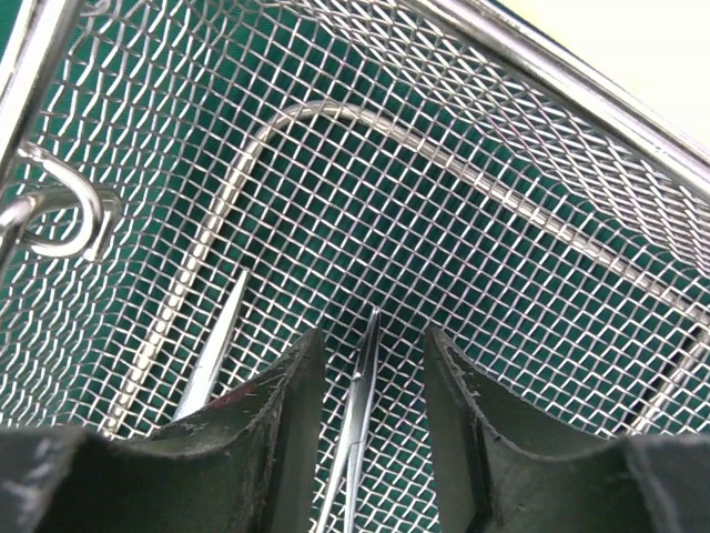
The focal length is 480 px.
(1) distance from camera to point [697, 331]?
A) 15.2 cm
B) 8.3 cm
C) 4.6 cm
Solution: A) 15.2 cm
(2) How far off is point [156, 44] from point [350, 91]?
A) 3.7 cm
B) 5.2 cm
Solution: B) 5.2 cm
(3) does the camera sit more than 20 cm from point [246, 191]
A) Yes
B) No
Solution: B) No
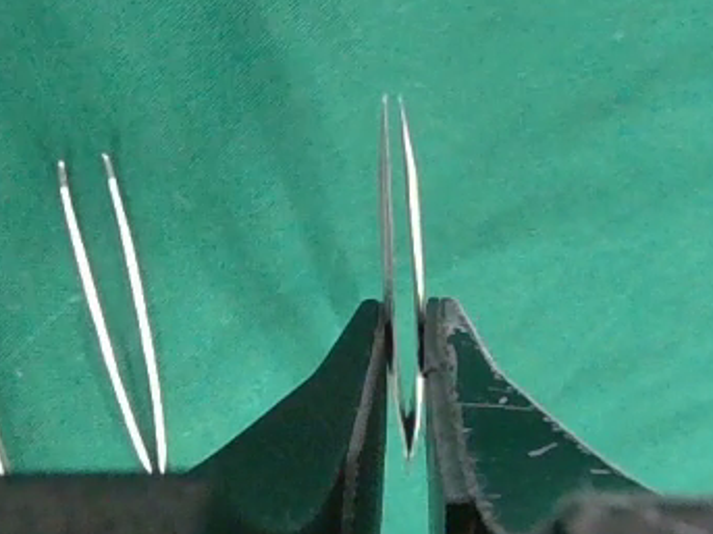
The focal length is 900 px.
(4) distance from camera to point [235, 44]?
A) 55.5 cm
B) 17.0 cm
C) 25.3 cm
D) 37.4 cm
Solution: B) 17.0 cm
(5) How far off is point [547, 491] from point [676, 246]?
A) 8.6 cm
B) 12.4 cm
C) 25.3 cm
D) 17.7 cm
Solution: D) 17.7 cm
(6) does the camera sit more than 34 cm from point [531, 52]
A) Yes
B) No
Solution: B) No
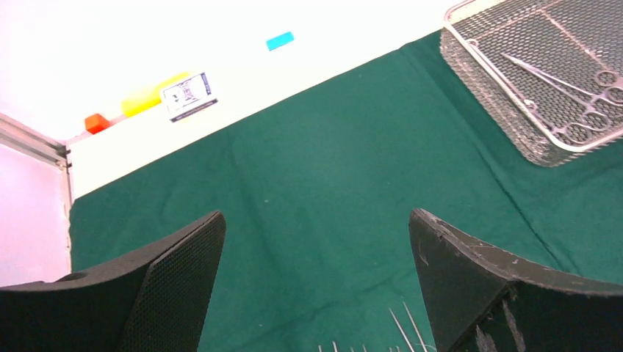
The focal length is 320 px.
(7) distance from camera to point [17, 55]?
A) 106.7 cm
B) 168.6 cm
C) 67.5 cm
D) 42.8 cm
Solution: D) 42.8 cm
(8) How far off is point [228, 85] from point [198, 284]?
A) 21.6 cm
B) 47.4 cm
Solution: B) 47.4 cm
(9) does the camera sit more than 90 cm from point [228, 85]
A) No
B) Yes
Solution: A) No
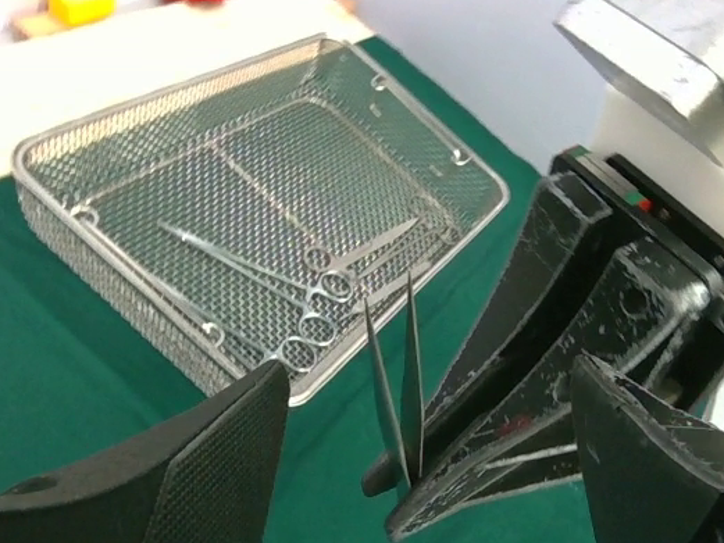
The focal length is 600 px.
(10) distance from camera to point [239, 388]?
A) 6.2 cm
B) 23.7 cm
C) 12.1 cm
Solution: C) 12.1 cm
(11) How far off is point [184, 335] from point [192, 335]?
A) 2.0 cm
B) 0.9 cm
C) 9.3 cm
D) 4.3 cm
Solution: B) 0.9 cm
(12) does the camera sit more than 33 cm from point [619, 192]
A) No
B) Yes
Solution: A) No
